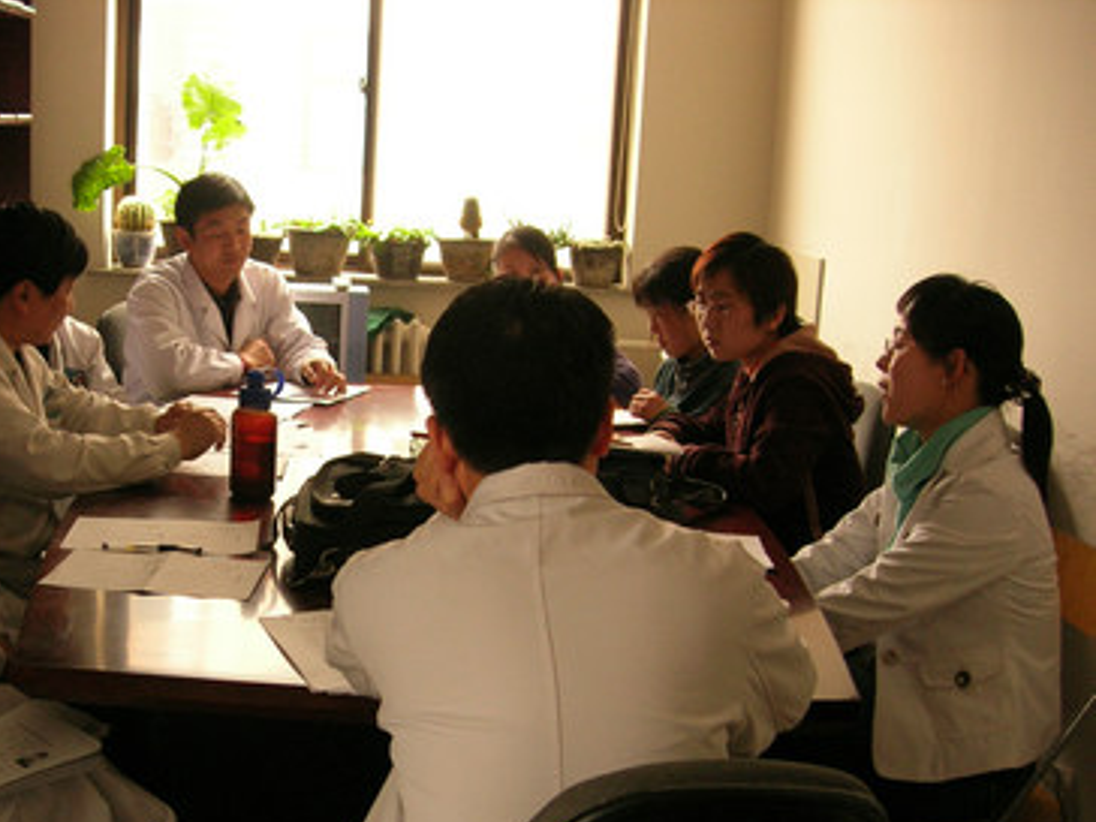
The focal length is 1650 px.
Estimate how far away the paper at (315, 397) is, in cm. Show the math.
Edges: (276, 394), (365, 394)
True size ≈ 21.3 cm
Size in the image = 365 - 276 = 89 px
Depth = focal length × true size / size in the image = 1650 × 21.3 / 89 = 394.9 cm
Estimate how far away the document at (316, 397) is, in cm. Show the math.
Edges: (276, 395), (366, 394)
True size ≈ 21.4 cm
Size in the image = √((366 - 276)² + (395 - 394)²) = 90 px
Depth = focal length × true size / size in the image = 1650 × 21.4 / 90 = 392.3 cm
